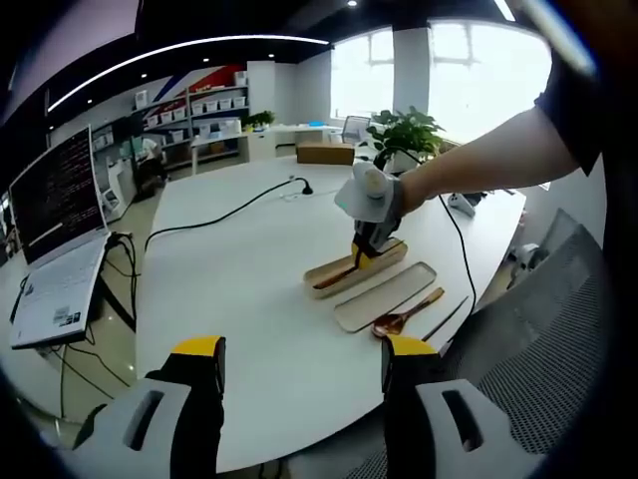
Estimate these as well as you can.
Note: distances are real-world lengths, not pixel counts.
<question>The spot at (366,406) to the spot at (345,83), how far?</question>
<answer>440.0 cm</answer>
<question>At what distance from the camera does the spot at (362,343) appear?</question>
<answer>27.2 cm</answer>
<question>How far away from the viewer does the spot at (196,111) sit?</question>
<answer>396.4 cm</answer>
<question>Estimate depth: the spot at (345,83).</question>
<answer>315.4 cm</answer>
